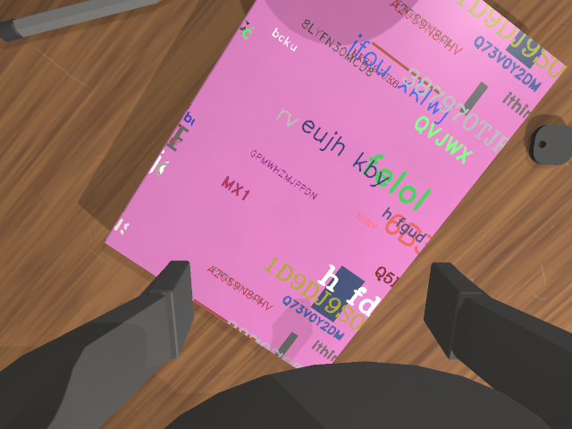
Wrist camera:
Distance from camera to the book at 330,159: does it exceed 20 inches? Answer yes or no.

No

Could you estimate how far the key at 551,145 is from the camera? In inches, please. Use a full sentence.

The camera is separated from the key at 551,145 by 7.9 inches.

Compute the depth of pixel 325,254 in camera coordinates. In inches, please. Use a full sentence.

Pixel 325,254 sits 7.9 inches from the camera.

Compute the depth of the pencil at 66,17 in camera coordinates. In inches, please. Use a full sentence.

The distance between the camera and the pencil at 66,17 comes out to 7.5 inches.

Compute the depth difference, pixel 427,357 minus pixel 174,161. In inches, please. Use a full sentence.

Pixel 427,357 is more remote from the camera than pixel 174,161 by 1.2 inches.

How far is the key at 551,145 to pixel 415,344? In inches, please. Use a full sentence.

The 3D distance between the key at 551,145 and pixel 415,344 comes to 5.5 inches.

Estimate the distance from the camera to pixel 415,344. In inches, please. Use a full sentence.

The range from the camera to pixel 415,344 is 8.8 inches.

Give me the range from the camera to pixel 155,390. In inches, please. Use a full sentence.

Pixel 155,390 is at a depth of 9.2 inches.

